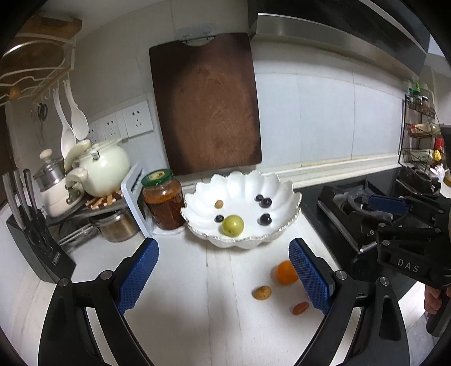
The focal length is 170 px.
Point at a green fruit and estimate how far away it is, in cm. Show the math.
Pixel: (232, 224)
Edges: (221, 226), (243, 226)
Size in pixels = 243 - 221 = 22 px
True size: about 4.8 cm
Depth = focal length * true size / size in pixels = 170 * 4.8 / 22 = 37.1 cm
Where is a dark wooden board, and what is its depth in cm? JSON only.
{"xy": [204, 87], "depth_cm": 38.7}
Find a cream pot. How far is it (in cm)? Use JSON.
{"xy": [104, 164], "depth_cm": 34.4}
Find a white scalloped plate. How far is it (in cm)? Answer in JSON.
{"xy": [237, 189], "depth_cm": 52.6}
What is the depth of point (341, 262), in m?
0.27
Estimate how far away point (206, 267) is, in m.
0.33
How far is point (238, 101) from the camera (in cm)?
41.2
